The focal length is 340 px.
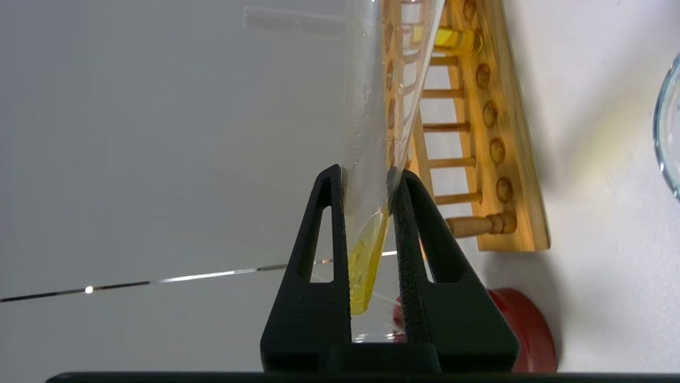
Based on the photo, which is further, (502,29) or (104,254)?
(104,254)

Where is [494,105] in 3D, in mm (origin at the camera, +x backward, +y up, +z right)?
(-254, 62, 118)

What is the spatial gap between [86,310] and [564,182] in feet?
1.527

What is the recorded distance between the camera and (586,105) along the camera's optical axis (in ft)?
0.644

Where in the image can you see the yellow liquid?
[364, 265]

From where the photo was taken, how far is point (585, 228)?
0.203 m

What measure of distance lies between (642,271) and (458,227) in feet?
0.310

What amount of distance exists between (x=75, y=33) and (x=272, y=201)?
0.306 m

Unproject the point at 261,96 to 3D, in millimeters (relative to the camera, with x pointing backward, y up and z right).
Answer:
(-440, 119, -96)

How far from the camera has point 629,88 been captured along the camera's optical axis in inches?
6.81

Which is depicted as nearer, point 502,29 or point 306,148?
point 502,29

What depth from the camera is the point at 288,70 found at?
451mm

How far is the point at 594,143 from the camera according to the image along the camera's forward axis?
19.4 cm

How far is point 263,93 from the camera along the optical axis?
440 mm

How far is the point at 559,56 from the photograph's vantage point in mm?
211

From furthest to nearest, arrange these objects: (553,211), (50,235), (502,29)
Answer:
(50,235), (502,29), (553,211)

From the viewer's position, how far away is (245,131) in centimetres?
42.9

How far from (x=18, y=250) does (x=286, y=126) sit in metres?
0.322
